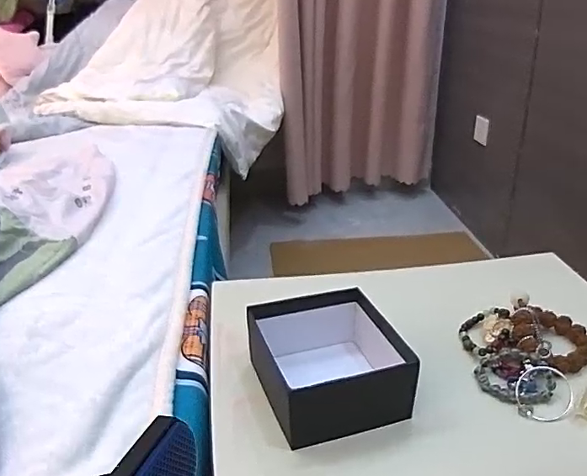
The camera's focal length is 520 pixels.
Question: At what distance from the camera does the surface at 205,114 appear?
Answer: 1.354m.

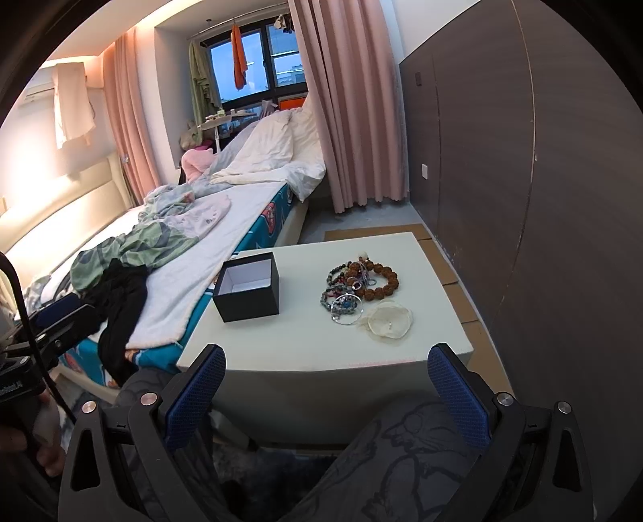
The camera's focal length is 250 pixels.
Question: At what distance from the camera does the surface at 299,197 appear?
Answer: 1.352m.

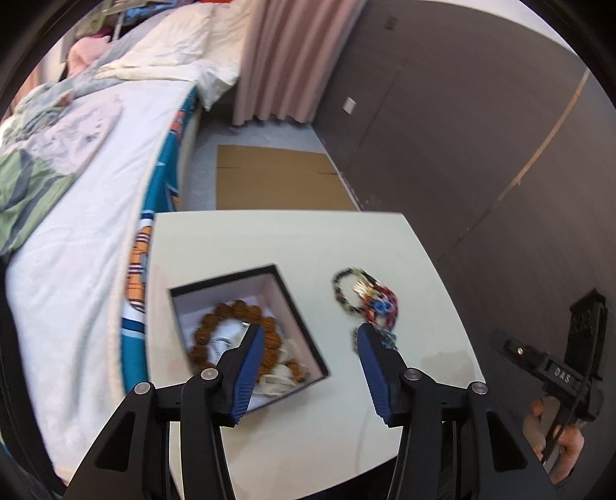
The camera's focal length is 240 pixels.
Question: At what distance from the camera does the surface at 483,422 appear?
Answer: 0.046m.

